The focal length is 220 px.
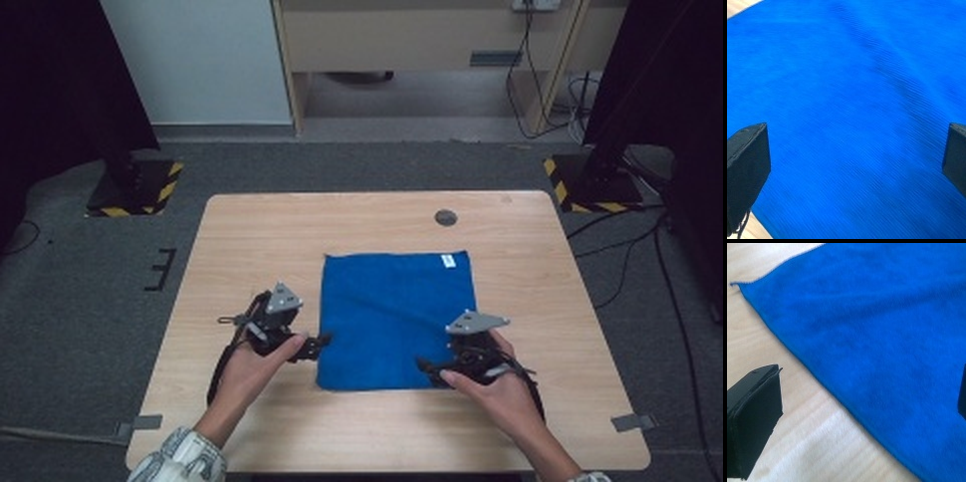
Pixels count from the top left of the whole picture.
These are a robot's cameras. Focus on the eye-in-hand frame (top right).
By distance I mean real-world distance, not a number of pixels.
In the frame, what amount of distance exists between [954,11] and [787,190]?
21.3 cm

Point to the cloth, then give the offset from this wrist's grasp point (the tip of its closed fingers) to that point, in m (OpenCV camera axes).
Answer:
(867, 75), offset (0.011, -0.041, 0.057)

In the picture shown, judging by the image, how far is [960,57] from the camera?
175 millimetres

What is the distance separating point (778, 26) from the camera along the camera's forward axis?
20.9 cm

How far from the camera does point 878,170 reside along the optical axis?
0.131m

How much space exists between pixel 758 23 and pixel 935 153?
7.94 inches

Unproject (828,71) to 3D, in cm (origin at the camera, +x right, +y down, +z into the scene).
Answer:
(-1.5, -3.9, 17.4)

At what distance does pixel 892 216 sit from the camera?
0.387 ft

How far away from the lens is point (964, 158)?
0.274 ft

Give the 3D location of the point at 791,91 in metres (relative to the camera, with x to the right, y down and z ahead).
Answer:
(-0.043, -0.022, 0.165)

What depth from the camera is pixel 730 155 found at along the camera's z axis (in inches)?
2.66

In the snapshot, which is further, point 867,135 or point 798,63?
point 798,63

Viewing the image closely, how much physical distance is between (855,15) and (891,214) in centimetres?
17.7

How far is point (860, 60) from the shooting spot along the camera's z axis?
17.8 centimetres

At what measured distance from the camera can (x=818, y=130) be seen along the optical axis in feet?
0.483

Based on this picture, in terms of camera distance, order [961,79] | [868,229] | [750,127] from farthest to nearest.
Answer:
[961,79], [868,229], [750,127]

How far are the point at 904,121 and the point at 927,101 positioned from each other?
0.024 meters

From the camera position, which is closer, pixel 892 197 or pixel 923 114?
pixel 892 197
